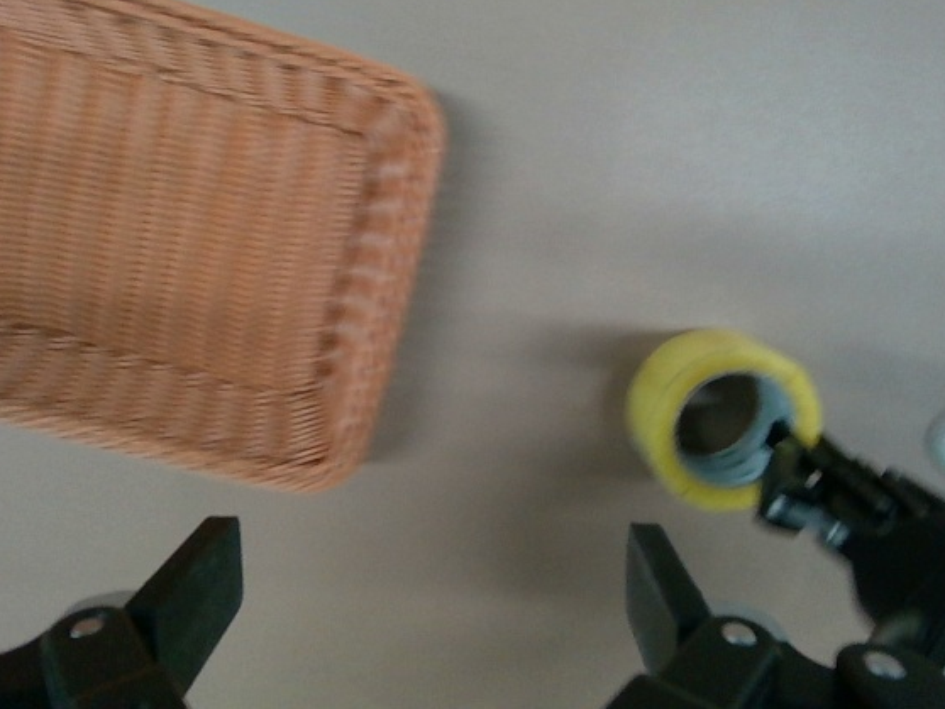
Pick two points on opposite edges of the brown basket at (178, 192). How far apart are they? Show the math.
Actual size ≈ 24.5 cm
Edges: (82, 438), (196, 6)
Apparent size = √((196 - 82)² + (438 - 6)²) = 447 px
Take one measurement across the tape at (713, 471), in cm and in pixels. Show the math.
Actual size ≈ 10.5 cm
Edges: (658, 476), (777, 353)
Apparent size = √((777 - 658)² + (476 - 353)²) = 171 px
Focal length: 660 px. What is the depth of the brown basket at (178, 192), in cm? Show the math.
Distance = focal length × actual size / apparent size = 660 × 24.5 / 447 = 36.2 cm
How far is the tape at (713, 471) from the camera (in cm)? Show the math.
Distance = focal length × actual size / apparent size = 660 × 10.5 / 171 = 40.5 cm
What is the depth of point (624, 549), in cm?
48.0
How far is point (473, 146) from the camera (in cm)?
40.7
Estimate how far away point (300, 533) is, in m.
0.46
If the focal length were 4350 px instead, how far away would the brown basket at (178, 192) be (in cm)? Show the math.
Distance = focal length × actual size / apparent size = 4350 × 24.5 / 447 = 238.4 cm
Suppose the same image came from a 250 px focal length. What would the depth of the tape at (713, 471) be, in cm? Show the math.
Distance = focal length × actual size / apparent size = 250 × 10.5 / 171 = 15.4 cm
